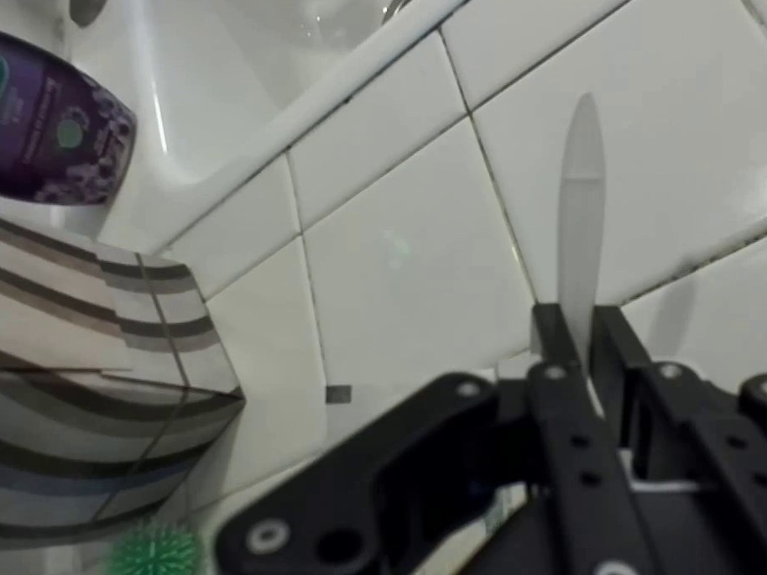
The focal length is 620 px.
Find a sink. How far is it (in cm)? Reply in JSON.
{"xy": [207, 79], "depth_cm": 54.2}
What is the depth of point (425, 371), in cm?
26.0
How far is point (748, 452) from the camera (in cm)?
9.4
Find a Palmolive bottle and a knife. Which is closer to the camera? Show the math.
Palmolive bottle: pixel (27, 110), depth: about 40.4 cm
Knife: pixel (581, 215), depth: about 16.4 cm
Compare the depths: 16.4 < 40.4
Closer: knife
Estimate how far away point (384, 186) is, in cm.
30.2
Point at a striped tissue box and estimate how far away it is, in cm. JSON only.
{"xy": [55, 407], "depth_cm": 25.3}
